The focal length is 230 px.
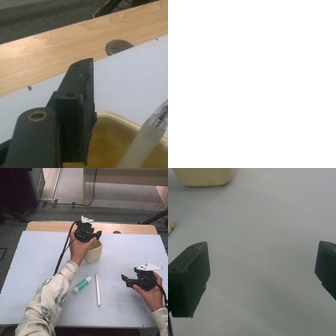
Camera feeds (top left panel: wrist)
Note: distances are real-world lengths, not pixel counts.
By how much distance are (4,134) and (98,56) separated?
16.8cm

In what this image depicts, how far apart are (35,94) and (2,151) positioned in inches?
7.91

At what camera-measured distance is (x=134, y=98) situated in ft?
0.909

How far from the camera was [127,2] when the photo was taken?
153.2cm

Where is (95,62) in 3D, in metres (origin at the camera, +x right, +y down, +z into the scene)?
(0.016, -0.028, 0.309)

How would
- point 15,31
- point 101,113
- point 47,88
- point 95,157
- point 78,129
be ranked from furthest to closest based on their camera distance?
point 15,31 → point 47,88 → point 95,157 → point 101,113 → point 78,129

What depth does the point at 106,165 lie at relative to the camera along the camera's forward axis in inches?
6.69

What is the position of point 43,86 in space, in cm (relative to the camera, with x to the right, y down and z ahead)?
(-4.6, 0.3, 27.9)

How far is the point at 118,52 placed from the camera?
35.3 centimetres

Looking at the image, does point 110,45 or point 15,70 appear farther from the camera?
point 110,45

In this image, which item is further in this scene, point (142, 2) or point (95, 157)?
point (142, 2)

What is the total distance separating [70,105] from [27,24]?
1.388 m

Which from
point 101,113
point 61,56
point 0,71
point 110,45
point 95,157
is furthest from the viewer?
point 110,45

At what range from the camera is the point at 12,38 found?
4.270 feet

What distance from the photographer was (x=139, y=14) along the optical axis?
16.50 inches

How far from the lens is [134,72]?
303mm

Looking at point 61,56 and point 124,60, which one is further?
point 61,56

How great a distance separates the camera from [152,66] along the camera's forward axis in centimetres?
31.2

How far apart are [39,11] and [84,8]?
29.0cm

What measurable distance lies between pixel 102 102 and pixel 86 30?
15.3 centimetres

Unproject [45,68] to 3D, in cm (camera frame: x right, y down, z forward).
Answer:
(-5.0, -2.1, 32.3)

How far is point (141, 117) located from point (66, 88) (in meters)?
0.195

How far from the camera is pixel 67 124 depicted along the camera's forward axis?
0.257ft
